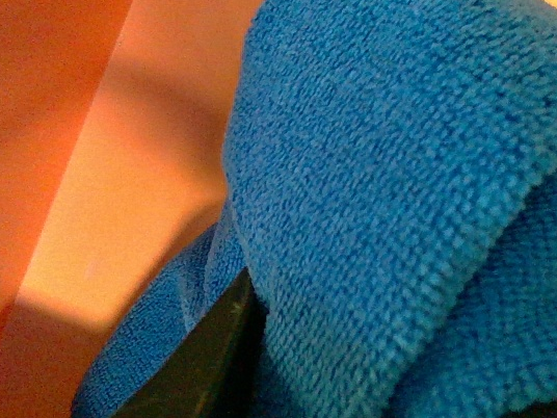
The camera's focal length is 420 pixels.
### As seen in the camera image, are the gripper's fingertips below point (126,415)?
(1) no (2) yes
1

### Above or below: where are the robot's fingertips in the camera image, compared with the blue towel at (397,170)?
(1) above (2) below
2

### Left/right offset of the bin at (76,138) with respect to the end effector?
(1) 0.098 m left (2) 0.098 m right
1

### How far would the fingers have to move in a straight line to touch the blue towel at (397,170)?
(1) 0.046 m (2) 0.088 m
1

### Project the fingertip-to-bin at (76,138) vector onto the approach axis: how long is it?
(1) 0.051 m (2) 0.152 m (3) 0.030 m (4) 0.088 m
4

